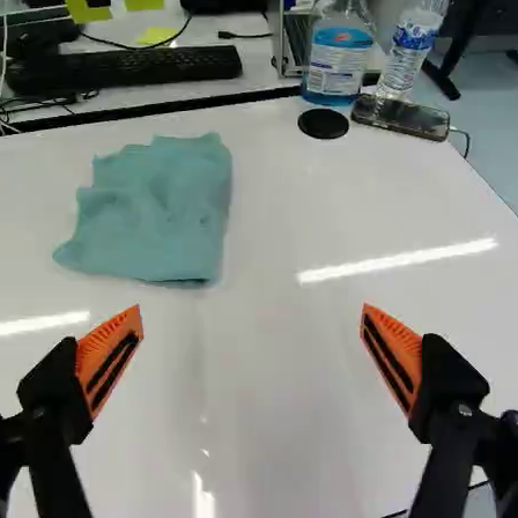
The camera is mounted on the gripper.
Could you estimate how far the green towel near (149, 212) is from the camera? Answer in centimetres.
35.4 centimetres.
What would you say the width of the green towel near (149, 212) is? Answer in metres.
That'd be about 0.200 metres.
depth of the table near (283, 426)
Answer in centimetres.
Roughly 24.7 centimetres.
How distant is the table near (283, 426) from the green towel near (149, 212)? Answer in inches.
About 11.1 inches, straight-line.
